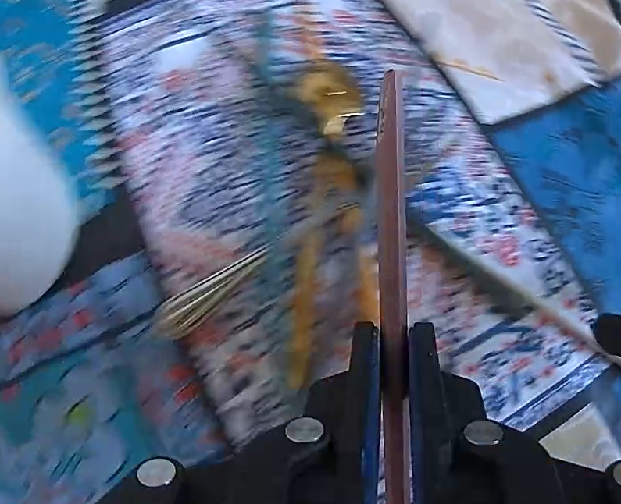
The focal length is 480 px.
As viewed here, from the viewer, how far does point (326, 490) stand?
0.074 meters

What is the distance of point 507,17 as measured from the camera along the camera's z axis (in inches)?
10.35

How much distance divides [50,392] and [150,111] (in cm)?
15.2

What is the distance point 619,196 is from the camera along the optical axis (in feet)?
0.706

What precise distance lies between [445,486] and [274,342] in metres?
0.133

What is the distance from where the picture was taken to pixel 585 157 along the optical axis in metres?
0.224

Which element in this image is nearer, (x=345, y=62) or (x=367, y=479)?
(x=367, y=479)

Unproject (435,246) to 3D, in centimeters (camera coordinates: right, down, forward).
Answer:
(5.6, -0.2, 21.1)

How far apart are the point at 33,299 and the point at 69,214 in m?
0.045

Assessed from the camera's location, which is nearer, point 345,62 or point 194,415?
point 194,415

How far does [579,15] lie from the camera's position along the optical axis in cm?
26.4

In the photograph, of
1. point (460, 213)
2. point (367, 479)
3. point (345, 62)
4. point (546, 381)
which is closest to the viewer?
point (367, 479)

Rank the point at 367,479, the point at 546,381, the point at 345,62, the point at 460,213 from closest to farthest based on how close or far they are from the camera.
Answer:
1. the point at 367,479
2. the point at 546,381
3. the point at 460,213
4. the point at 345,62

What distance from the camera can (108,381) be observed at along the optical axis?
0.196m

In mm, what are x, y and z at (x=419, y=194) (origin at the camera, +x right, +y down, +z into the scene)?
(50, -27, 218)

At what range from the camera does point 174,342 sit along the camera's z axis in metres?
0.201

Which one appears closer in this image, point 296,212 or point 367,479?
point 367,479

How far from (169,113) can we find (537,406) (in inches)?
9.10

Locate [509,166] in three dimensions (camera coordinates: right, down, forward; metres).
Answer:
(0.099, -0.043, 0.223)

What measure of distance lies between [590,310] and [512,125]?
10.6cm

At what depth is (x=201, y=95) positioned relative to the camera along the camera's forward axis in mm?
247

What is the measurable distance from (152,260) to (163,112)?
8.3 cm

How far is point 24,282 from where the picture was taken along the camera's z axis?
0.192 m
